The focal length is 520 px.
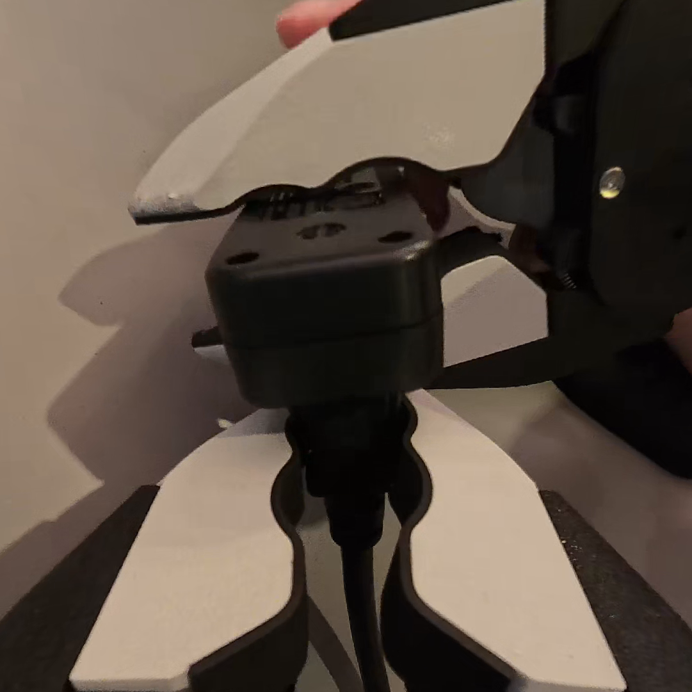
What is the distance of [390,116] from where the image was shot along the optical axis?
0.113 metres

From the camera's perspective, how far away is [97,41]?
192mm

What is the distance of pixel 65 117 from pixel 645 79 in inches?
6.43

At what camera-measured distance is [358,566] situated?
12.4cm

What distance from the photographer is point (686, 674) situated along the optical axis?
57mm

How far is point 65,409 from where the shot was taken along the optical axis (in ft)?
0.500

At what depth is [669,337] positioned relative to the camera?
293 mm

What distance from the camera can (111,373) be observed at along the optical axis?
0.162 m

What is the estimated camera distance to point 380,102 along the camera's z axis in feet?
0.368

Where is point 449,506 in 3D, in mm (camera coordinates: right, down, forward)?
(18, 29, 86)

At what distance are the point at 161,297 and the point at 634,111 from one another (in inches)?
5.48

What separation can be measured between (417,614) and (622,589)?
0.031 metres

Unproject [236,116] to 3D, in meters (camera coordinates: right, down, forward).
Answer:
(-0.022, -0.044, 0.113)

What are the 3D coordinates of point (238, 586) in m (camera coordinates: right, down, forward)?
(-0.015, 0.035, 0.070)

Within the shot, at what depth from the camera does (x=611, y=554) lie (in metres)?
0.076
